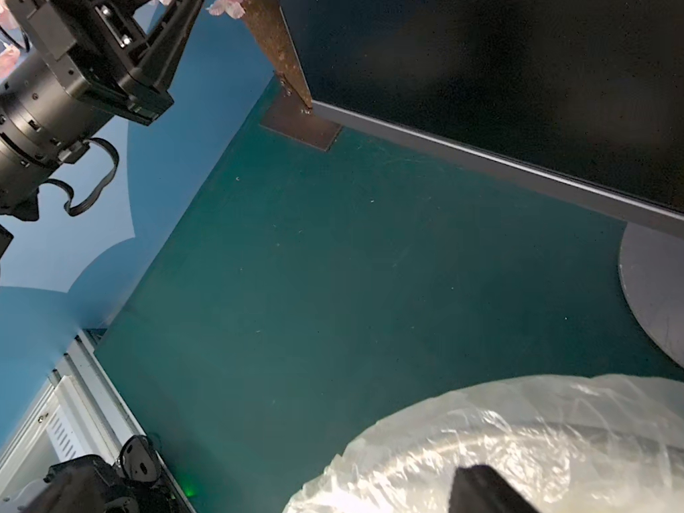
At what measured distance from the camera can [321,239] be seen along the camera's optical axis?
1.879 feet

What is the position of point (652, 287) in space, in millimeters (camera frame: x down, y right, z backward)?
(23, 249, -422)

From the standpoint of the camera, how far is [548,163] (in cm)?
27.4

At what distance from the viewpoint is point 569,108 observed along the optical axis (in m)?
0.242

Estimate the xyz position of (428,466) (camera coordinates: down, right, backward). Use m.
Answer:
(0.075, 0.031, -0.185)

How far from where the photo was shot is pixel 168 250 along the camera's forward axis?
2.207 feet

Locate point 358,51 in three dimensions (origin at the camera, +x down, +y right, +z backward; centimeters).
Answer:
(-12.7, 0.9, -30.2)

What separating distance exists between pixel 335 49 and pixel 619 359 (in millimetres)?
329

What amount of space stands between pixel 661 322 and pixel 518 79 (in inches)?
10.44

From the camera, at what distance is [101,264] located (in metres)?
0.650

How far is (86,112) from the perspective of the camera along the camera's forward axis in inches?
9.68

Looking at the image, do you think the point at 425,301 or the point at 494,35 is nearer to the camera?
the point at 494,35

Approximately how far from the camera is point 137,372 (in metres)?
0.606

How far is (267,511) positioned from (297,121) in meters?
0.478

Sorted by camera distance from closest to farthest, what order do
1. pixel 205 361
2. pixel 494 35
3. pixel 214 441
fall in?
pixel 494 35
pixel 214 441
pixel 205 361

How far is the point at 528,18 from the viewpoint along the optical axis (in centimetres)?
22.1

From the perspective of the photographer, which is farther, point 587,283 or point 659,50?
point 587,283

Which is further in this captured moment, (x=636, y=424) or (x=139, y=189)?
(x=139, y=189)

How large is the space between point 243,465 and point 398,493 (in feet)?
1.192

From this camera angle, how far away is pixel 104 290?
673mm

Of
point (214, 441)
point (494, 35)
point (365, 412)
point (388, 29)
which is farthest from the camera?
point (214, 441)

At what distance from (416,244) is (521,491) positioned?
0.355m

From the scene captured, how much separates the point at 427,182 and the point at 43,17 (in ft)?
1.375
